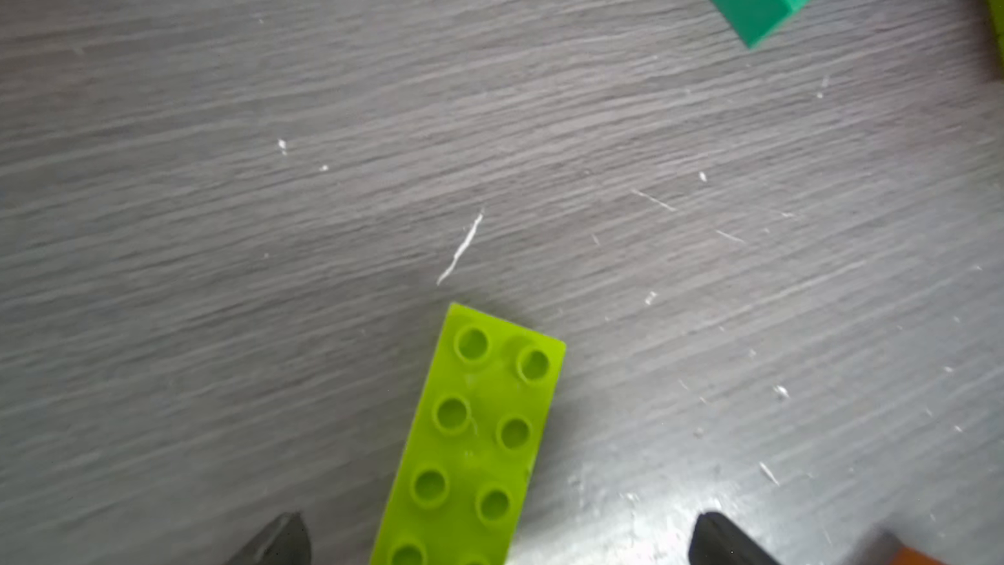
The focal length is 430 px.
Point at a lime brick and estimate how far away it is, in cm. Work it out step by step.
Pixel: (478, 425)
Edges: (408, 439), (530, 477)
Span in pixels = sqrt((530 - 408)**2 + (477 - 439)**2) = 128 px
Physical span ~ 3.0 cm
Distance from the camera = focal length * physical span / span in pixels = 430 * 3.0 / 128 = 10.1 cm
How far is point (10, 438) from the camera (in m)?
0.103
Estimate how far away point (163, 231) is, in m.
0.112
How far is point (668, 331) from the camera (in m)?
0.136
